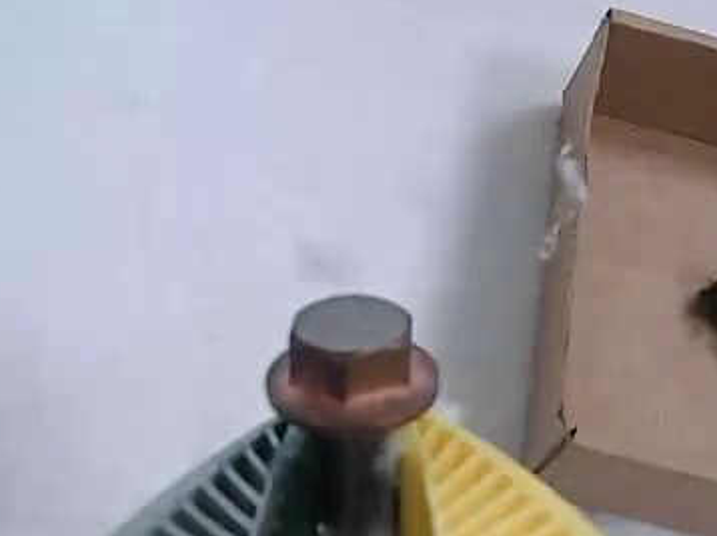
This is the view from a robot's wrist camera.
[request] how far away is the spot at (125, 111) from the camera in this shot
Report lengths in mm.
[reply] 287
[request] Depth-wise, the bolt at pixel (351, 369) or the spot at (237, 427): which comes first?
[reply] bolt at pixel (351, 369)
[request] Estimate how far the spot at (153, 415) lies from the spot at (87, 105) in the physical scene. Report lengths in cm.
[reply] 10.7
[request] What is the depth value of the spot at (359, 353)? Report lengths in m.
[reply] 0.104
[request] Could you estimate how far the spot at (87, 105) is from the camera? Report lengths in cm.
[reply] 28.6
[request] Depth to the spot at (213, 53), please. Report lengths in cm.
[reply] 30.7
